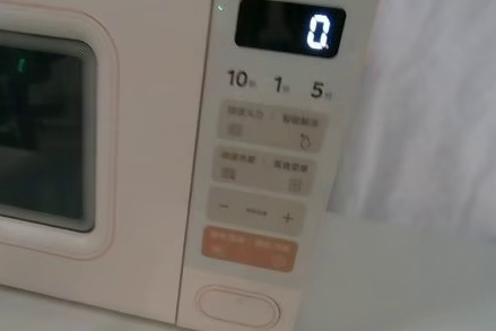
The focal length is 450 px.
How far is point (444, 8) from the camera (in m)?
0.510
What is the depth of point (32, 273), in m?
0.328
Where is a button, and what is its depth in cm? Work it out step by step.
Location: (237, 305)
Endpoints: (195, 298), (279, 316)
Span in the image = √((279 − 195)² + (316 − 298)²) = 86 px
True span ≈ 5.7 cm
Depth = focal length × true span / span in the image = 450 × 5.7 / 86 = 29.8 cm
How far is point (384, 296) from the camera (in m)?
0.403
